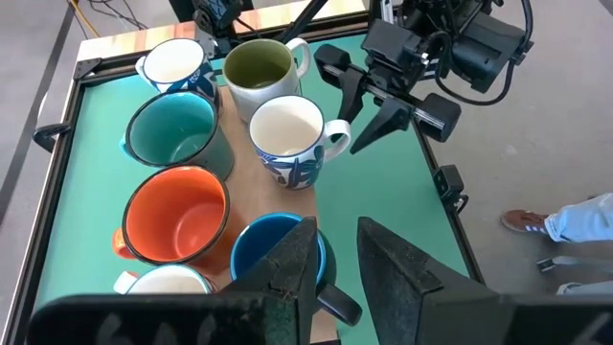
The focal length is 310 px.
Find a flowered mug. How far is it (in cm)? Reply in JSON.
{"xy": [290, 132], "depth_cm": 34.8}
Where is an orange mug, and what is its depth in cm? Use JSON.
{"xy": [182, 226], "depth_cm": 39.6}
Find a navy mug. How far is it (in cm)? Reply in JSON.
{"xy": [266, 230], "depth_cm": 31.0}
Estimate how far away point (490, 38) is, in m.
0.332
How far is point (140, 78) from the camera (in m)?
0.745
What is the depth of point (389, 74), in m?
0.351
